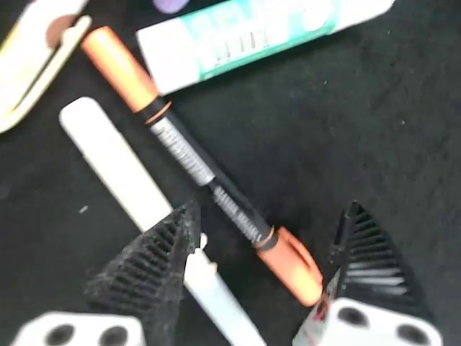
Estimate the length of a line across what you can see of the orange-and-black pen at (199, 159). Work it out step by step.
True size ≈ 14.4 cm
Endpoints: (88, 34), (320, 294)
Apparent size = sqrt((320 - 88)^2 + (294 - 34)^2) = 348 px
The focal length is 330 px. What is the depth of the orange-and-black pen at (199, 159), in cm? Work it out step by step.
Depth = focal length * true size / apparent size = 330 * 14.4 / 348 = 13.7 cm
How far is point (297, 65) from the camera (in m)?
0.13
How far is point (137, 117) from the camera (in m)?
0.12
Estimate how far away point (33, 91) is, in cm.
10.6
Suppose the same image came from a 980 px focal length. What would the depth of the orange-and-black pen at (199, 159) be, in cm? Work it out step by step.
Depth = focal length * true size / apparent size = 980 * 14.4 / 348 = 40.6 cm
